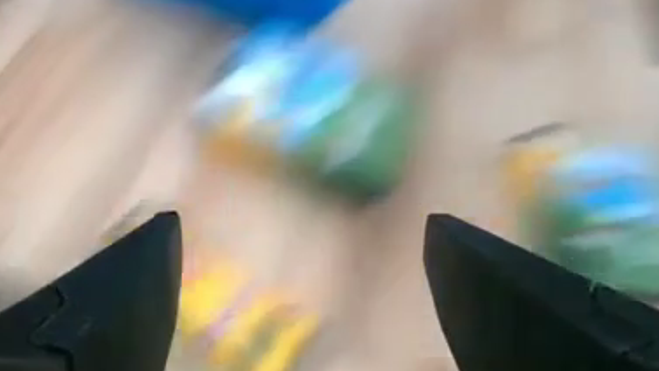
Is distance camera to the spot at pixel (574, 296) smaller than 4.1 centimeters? No.
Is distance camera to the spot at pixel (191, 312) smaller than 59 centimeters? Yes.
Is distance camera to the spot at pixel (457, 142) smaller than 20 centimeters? No.
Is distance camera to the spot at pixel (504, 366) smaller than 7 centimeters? No.
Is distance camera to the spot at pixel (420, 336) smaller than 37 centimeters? Yes.
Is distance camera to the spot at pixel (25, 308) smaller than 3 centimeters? No.
